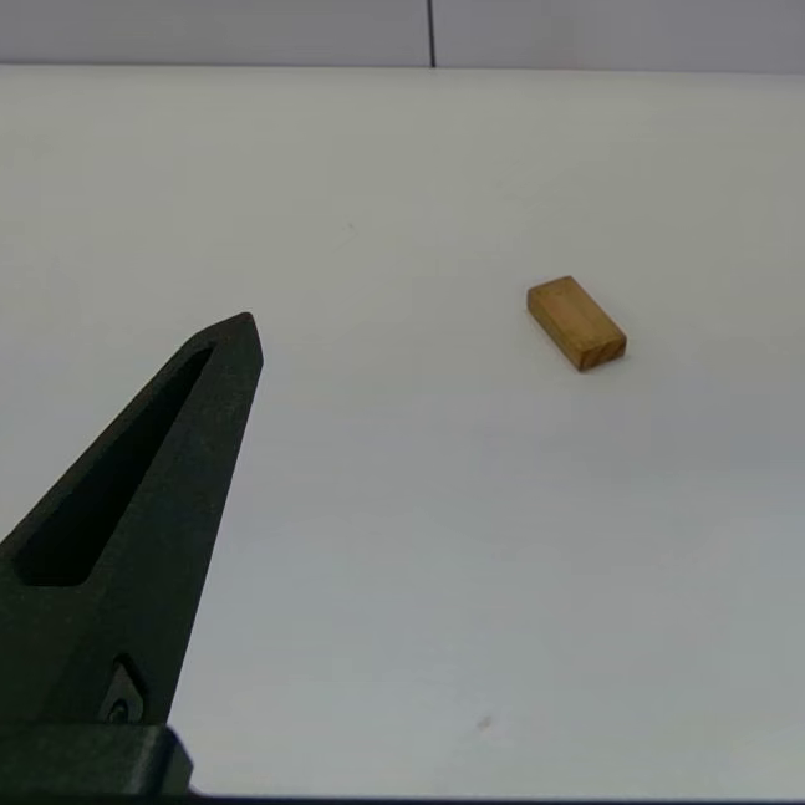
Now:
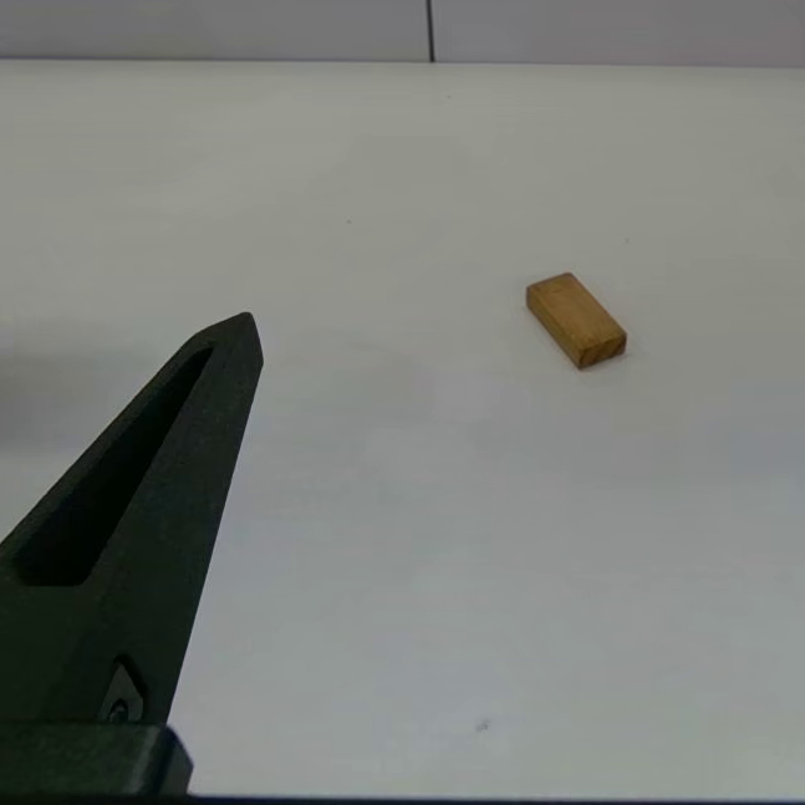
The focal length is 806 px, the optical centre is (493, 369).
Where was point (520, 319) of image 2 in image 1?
[520, 322]
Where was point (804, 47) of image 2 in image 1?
[801, 54]
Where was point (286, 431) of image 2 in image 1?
[287, 431]
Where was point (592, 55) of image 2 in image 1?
[591, 60]
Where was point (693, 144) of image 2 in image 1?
[691, 149]
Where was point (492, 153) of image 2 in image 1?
[491, 157]
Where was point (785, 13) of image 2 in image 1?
[782, 19]
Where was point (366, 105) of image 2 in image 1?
[366, 109]
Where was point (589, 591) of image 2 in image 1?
[588, 590]
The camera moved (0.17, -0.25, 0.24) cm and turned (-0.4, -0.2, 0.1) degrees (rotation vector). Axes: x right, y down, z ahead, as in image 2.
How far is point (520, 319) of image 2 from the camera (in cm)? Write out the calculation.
Match in image 1: (520, 322)
Lens distortion: small
Without the rotation = (520, 322) rotated by (0.4, 0.2, -0.1) degrees = (523, 316)
Parallax in x = 523 - 520 = 3 px, too small to triangulate
Depth by eye ≈ 45.6 cm
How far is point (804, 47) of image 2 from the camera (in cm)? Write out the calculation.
Match in image 1: (801, 54)
Lens distortion: small
Without the rotation = (801, 54) rotated by (0.4, 0.2, -0.1) degrees = (805, 47)
Parallax in x = 805 - 804 = 1 px, too small to triangulate
Depth by eye ≈ 64.5 cm
